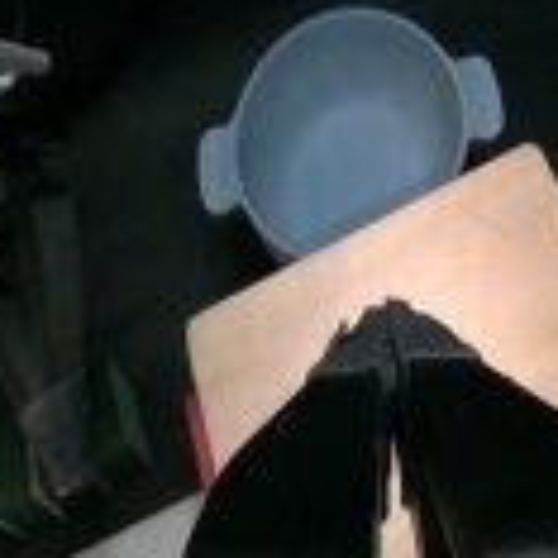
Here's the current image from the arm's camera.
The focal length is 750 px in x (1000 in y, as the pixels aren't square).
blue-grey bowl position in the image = [360, 121]
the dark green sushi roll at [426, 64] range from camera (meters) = Dark green sushi roll not found
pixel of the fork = No fork in view
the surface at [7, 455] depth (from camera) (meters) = 0.379
